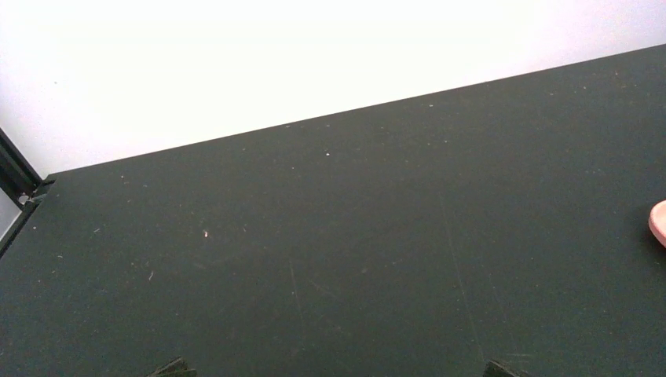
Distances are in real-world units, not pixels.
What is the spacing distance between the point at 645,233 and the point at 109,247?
17.41 inches

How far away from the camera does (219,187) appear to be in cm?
36.5

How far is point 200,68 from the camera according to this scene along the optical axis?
428mm

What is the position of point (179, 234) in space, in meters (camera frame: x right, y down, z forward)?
(-0.143, 0.040, 0.312)

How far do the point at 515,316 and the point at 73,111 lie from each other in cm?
51.7

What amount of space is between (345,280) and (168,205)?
0.211 meters

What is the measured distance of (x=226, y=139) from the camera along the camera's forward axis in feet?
1.481

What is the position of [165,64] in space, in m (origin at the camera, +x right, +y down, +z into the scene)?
(-0.209, -0.156, 0.415)

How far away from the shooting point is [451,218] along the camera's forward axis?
28.9 cm

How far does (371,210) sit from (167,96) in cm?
31.3

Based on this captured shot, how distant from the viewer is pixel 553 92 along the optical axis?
0.457 meters

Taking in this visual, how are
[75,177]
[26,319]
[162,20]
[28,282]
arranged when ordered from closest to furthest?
[26,319] → [28,282] → [162,20] → [75,177]

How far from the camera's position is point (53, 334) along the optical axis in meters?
0.241

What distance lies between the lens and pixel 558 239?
0.258 m

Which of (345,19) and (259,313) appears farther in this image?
(345,19)

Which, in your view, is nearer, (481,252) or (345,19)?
(481,252)

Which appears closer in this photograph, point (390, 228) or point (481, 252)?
point (481, 252)

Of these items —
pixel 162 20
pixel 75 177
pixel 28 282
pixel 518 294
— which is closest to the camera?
pixel 518 294

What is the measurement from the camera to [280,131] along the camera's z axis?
45.3cm

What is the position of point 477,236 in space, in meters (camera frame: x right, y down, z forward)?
(0.113, 0.036, 0.270)

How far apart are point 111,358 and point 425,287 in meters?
0.215

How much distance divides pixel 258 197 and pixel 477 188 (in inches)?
8.26

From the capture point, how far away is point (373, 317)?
22.5cm
